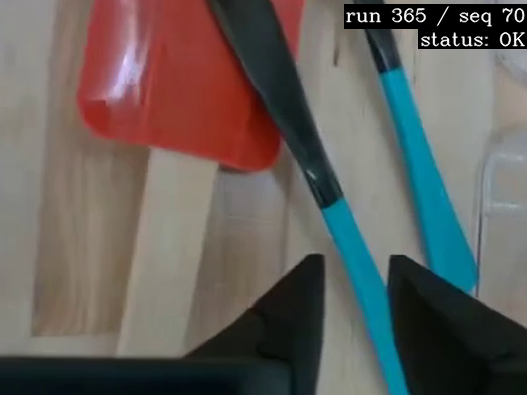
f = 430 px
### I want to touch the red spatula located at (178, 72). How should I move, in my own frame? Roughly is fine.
51 millimetres left; 46 millimetres up; 35 millimetres forward

